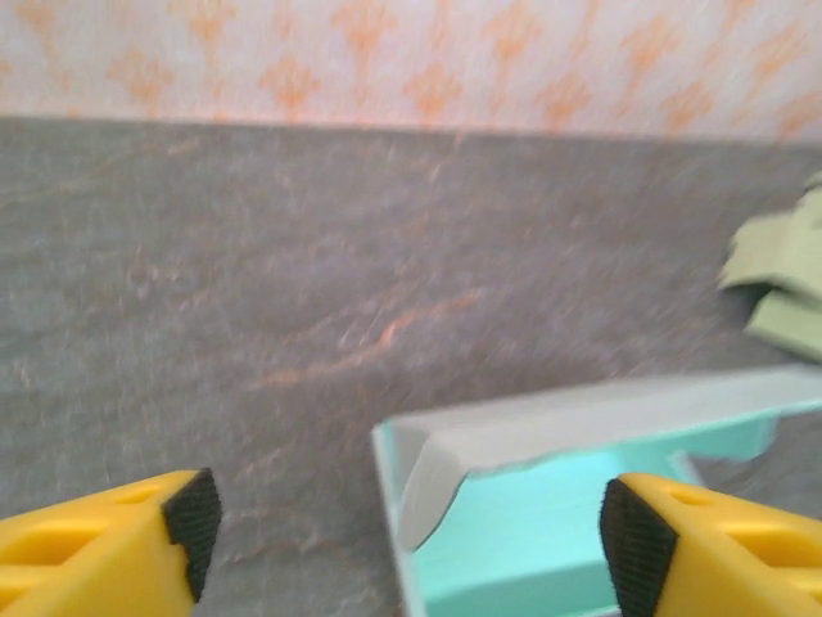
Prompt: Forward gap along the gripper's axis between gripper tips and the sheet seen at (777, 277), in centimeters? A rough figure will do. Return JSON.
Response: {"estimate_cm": 29}

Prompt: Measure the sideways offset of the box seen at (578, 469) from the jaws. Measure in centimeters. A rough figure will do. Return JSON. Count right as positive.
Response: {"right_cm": 10}

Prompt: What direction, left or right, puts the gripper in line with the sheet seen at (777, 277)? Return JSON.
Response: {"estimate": "right"}

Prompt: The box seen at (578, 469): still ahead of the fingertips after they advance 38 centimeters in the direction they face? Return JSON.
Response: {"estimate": false}

